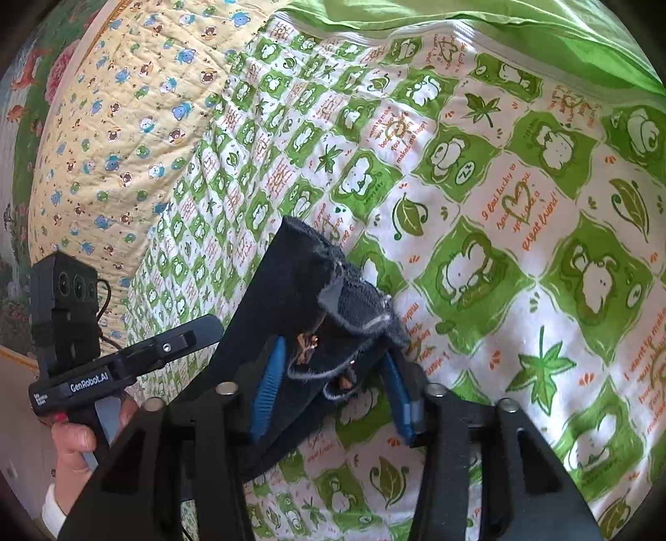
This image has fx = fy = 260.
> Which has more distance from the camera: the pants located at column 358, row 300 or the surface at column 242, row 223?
the surface at column 242, row 223
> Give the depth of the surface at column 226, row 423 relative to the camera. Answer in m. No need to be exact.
around 0.06 meters
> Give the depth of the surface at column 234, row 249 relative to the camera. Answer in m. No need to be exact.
around 0.26 meters
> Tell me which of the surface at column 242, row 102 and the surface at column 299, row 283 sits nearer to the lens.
the surface at column 299, row 283
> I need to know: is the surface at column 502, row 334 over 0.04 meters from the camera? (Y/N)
Y
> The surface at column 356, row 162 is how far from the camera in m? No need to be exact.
around 0.16 meters
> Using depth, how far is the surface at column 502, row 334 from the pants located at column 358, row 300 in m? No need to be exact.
around 0.06 meters
